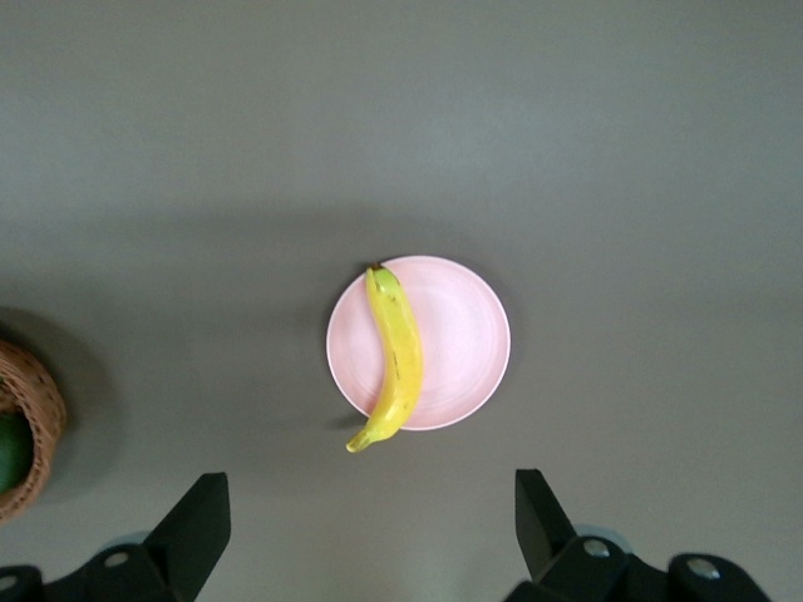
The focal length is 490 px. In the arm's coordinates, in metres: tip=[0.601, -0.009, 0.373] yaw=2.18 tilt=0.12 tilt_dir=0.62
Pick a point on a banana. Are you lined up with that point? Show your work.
Banana: pixel (392, 310)
Where the gripper would land: (389, 286)
Offset right in the picture: about 0.002 m
Offset up in the picture: about -0.025 m
Picture right, in the arm's axes = (cos(yaw), sin(yaw)) = (cos(2.18), sin(2.18)) = (-0.572, 0.820)
Picture up, in the arm's axes = (-sin(yaw), cos(yaw)) = (-0.820, -0.572)
Move = offset right * picture right + offset up * picture up = 0.002 * (-0.572, 0.820) + (-0.025) * (-0.820, -0.572) = (0.019, 0.016) m
New position = tip + move = (0.601, -0.009) + (0.019, 0.016) = (0.620, 0.007) m
Distance to move = sqrt(0.019^2 + 0.016^2) = 0.025 m
Lined up (within 0.02 m)? 0.025 >= 0.02, so no
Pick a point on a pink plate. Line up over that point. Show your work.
Pink plate: pixel (461, 319)
Where the gripper would land: (389, 286)
Offset right in the picture: about 0.076 m
Offset up in the picture: about -0.045 m
Picture right, in the arm's axes = (cos(yaw), sin(yaw)) = (cos(2.18), sin(2.18)) = (-0.572, 0.820)
Picture up, in the arm's axes = (-sin(yaw), cos(yaw)) = (-0.820, -0.572)
Move = offset right * picture right + offset up * picture up = 0.076 * (-0.572, 0.820) + (-0.045) * (-0.820, -0.572) = (-0.007, 0.088) m
New position = tip + move = (0.601, -0.009) + (-0.007, 0.088) = (0.594, 0.079) m
Distance to move = sqrt((-0.007)^2 + 0.088^2) = 0.088 m
Lined up before moving (within 0.02 m)? 0.088 >= 0.02, so no
